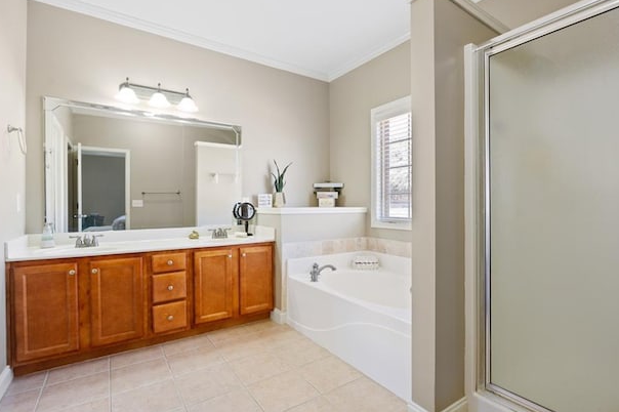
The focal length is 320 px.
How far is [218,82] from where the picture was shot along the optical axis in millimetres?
3366

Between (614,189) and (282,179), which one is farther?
(282,179)

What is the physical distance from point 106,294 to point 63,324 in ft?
0.97

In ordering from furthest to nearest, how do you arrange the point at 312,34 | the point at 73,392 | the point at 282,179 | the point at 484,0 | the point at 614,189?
the point at 282,179
the point at 312,34
the point at 484,0
the point at 73,392
the point at 614,189

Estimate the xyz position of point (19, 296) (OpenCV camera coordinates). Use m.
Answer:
(-1.86, 0.58, 2.07)

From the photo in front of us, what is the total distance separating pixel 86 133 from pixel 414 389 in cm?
316

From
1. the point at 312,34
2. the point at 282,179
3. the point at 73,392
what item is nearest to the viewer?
the point at 73,392

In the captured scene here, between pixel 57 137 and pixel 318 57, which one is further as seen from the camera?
pixel 318 57

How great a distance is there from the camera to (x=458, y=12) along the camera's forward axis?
1.67 m

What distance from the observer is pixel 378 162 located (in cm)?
342

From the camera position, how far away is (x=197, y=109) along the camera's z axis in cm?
323

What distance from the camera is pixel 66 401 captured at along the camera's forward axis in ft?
6.18

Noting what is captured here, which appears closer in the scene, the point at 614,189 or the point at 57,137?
the point at 614,189

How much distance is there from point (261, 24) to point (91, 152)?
1903 millimetres

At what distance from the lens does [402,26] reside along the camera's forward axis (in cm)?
293

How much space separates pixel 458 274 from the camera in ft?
5.53

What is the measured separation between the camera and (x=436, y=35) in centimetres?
156

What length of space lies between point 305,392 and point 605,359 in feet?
4.95

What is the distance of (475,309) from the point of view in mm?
1695

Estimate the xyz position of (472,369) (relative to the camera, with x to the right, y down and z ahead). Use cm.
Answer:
(87, 87, 168)

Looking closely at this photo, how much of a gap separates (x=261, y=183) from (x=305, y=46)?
1550 mm

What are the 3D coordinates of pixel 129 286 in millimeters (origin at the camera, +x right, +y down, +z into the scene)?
(-1386, 620, 2467)

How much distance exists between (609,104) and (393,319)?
58.9 inches
